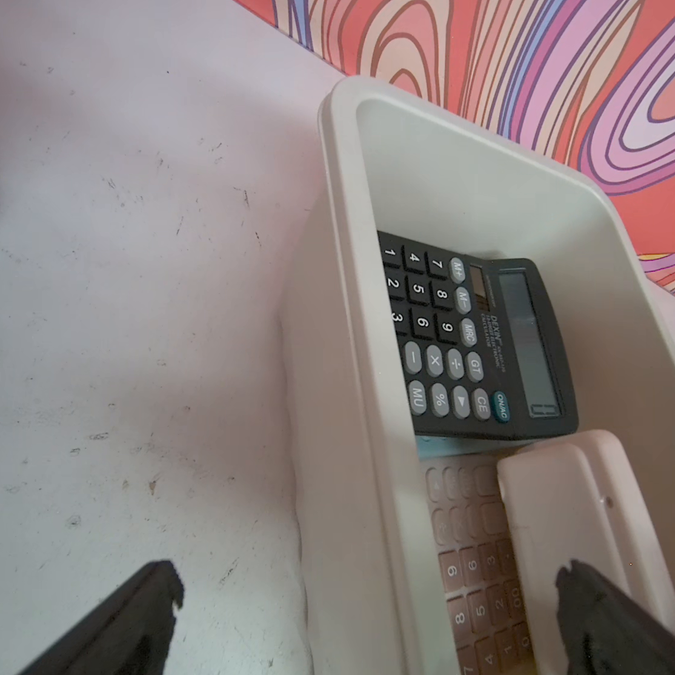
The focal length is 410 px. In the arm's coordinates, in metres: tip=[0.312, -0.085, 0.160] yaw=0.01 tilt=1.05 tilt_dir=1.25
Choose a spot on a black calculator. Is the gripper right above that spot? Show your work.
Black calculator: pixel (480, 343)
Where the gripper would land: (222, 586)
Error right in the image ≈ 0.116 m
Error up in the image ≈ 0.124 m
Image right, in the arm's axes = (cos(yaw), sin(yaw)) = (cos(0.01), sin(0.01)) = (1.000, 0.010)
Image up, in the arm's axes = (-sin(yaw), cos(yaw)) = (-0.010, 1.000)
Move = error right × image right + error up × image up = 0.116 × (1.000, 0.010) + 0.124 × (-0.010, 1.000) = (0.115, 0.125) m
Target = tip + move = (0.312, -0.085) + (0.115, 0.125) = (0.427, 0.040) m
Distance to move = √(0.115² + 0.125²) = 0.170 m
Lined up (within 0.02 m)? 0.170 ≥ 0.02, so no
